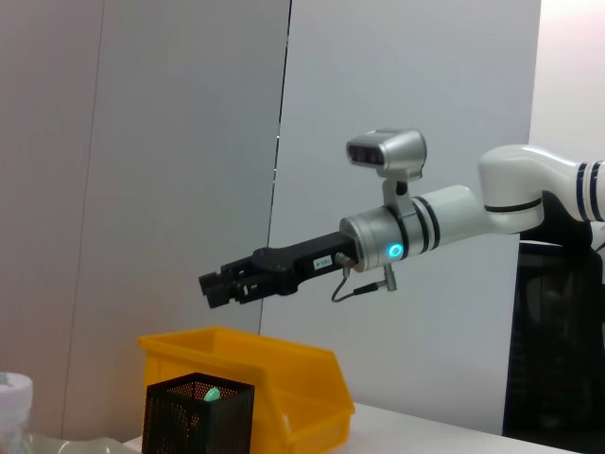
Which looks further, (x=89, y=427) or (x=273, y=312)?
(x=273, y=312)

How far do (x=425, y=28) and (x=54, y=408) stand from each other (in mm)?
744

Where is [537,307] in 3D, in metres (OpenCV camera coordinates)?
(0.806, 0.263, 1.938)

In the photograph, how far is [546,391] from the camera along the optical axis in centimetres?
185.8

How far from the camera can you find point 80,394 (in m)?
0.648

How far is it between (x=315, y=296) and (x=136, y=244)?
1.163 feet

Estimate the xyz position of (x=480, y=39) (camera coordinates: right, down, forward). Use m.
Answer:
(0.281, -0.289, 0.884)

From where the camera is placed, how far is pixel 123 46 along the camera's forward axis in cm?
66.4

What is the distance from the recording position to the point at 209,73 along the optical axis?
0.808 metres

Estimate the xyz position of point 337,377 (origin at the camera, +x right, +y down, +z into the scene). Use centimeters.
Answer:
(4.9, 17.2, 66.6)

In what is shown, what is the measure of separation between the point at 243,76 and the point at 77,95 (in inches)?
12.70

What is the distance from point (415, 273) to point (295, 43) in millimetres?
436

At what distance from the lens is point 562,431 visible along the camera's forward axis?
183.6cm

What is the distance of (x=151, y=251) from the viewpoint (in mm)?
731

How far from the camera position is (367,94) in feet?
3.084

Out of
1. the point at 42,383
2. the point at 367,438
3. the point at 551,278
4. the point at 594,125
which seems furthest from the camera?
the point at 594,125

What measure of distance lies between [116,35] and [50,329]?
13.04 inches

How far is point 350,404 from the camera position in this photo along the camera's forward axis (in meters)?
0.657

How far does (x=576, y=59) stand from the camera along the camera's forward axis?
7.844 feet

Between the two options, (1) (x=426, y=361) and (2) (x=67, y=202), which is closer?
(2) (x=67, y=202)

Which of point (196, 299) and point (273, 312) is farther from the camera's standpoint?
point (273, 312)

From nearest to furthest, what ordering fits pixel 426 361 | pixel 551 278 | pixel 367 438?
pixel 367 438, pixel 426 361, pixel 551 278

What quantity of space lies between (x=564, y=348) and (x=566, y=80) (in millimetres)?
1167
